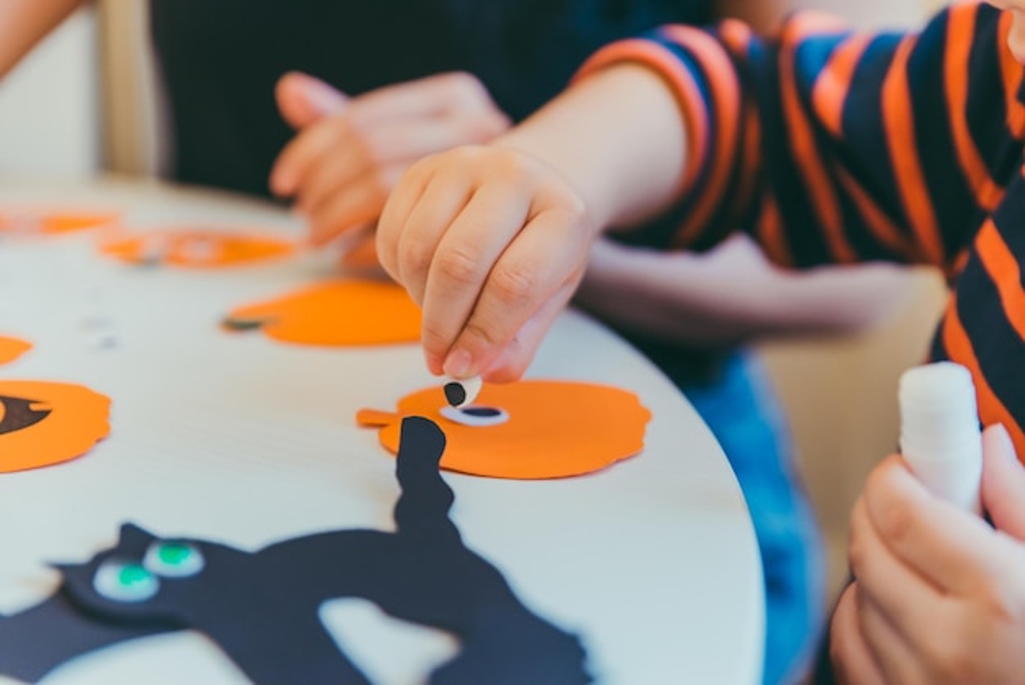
Between the paper craft piece located at [528, 426] and the white glue stick located at [942, 431], the object deeper in the scene is the paper craft piece.
Depth-wise, of the point at [868, 53] and the point at [79, 507], the nearer is the point at [79, 507].
Between the point at [934, 449] and the point at [315, 348], the more distant from the lens is the point at [315, 348].
Going straight from the white glue stick located at [942, 431] to the paper craft piece located at [528, 426] covers 16 centimetres.
